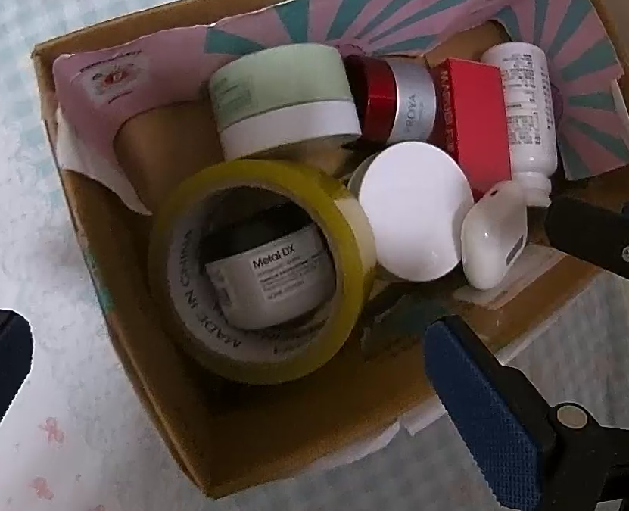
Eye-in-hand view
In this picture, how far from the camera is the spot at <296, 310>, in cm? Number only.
19.8

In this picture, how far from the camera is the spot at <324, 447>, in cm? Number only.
16.3

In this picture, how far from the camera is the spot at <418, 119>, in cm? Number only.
23.3

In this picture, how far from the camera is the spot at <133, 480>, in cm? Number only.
21.2

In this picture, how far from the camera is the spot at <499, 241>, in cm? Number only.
22.4

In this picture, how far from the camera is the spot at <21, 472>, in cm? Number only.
18.9

